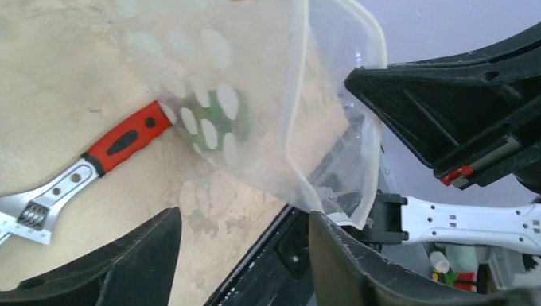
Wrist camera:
The estimated depth of the spot at pixel column 513, row 3 from the camera is fifty-two centimetres.
The spot at pixel column 463, row 179 is at a depth of twenty-one centimetres.
Relative to the spot at pixel column 78, row 146, the spot at pixel column 512, row 184 is further back by thirty-two centimetres.
The depth at the spot at pixel column 228, row 291 is forty-three centimetres.
In this image, the depth of the spot at pixel column 198, row 186 is roughly forty-three centimetres.
Looking through the camera, the spot at pixel column 446, row 3 is about fifty-six centimetres away.
Measured in 3D, the distance from the spot at pixel column 78, row 146 to the spot at pixel column 446, row 3 is fifty-eight centimetres.
